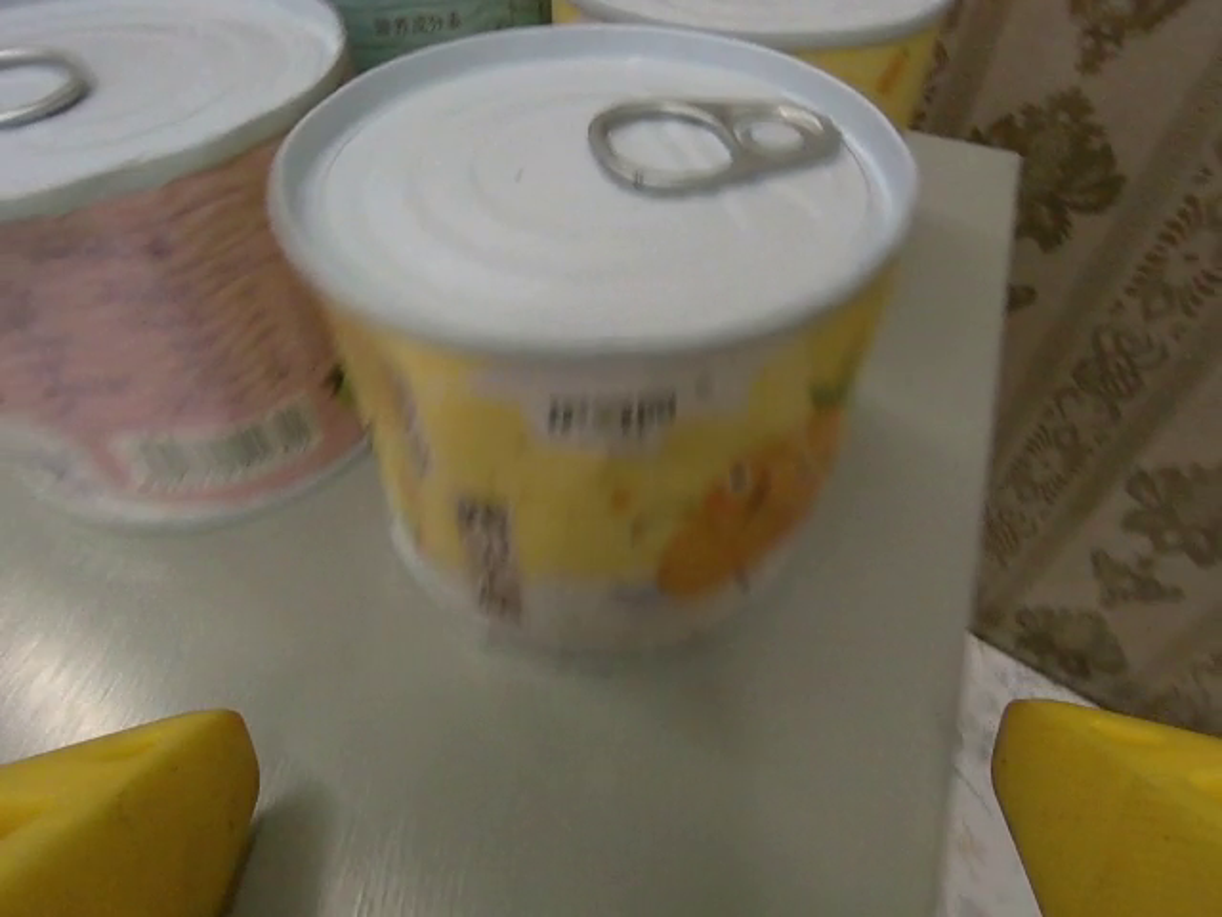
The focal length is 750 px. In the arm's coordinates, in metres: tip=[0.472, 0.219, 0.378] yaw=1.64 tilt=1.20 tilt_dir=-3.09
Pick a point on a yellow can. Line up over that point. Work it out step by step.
Yellow can: at (871, 42)
Spot straight below the gripper: (622, 775)
Gap right in the picture ≈ 0.038 m
Gap up in the picture ≈ 0.091 m
Picture right, in the arm's axes = (cos(yaw), sin(yaw)) = (cos(1.64), sin(1.64)) = (-0.069, 0.998)
Picture up, in the arm's axes = (-sin(yaw), cos(yaw)) = (-0.998, -0.069)
Move = gap right * picture right + gap up * picture up = 0.038 * (-0.069, 0.998) + 0.091 * (-0.998, -0.069) = (-0.093, 0.032) m
Goal = tip + move = (0.472, 0.219) + (-0.093, 0.032) = (0.379, 0.251) m
Length of the move = sqrt((-0.093)^2 + 0.032^2) = 0.098 m
Already lined up (within 0.02 m)? 0.098 >= 0.02, so no
